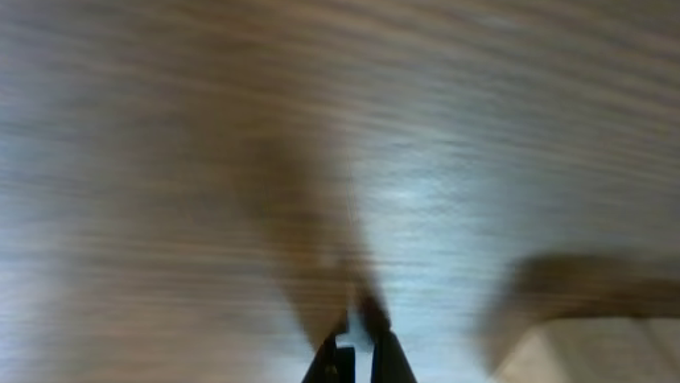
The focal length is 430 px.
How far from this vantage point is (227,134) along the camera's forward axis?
0.058 meters

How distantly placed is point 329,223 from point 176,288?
3.0 centimetres

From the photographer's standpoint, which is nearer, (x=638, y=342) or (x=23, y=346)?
(x=23, y=346)

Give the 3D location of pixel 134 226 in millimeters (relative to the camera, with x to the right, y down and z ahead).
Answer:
(-31, 5, 66)

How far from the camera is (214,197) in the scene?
64 millimetres

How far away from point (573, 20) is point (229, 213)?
0.179 ft

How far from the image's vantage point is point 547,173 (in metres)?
0.071

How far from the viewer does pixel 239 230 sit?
6.9 cm

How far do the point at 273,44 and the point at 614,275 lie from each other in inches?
3.44

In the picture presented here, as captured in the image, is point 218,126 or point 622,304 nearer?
point 218,126

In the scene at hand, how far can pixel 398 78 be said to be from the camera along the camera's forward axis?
57 mm

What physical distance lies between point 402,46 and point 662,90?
42 millimetres

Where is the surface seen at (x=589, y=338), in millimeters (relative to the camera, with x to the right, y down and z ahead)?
(58, 34, 97)

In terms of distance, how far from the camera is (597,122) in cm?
6.6

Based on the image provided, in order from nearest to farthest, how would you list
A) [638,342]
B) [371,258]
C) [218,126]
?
[218,126]
[371,258]
[638,342]

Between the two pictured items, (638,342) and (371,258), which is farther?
(638,342)

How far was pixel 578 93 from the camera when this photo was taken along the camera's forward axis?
6.2 centimetres

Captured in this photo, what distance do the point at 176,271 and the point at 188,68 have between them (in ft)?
0.119

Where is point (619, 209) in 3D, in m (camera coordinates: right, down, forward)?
(0.053, 0.003, 0.079)

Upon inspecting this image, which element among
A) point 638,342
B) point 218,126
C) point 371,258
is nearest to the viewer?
point 218,126

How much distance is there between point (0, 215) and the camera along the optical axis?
0.061 m

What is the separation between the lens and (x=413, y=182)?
6.8 centimetres

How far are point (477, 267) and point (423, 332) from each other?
0.86 inches
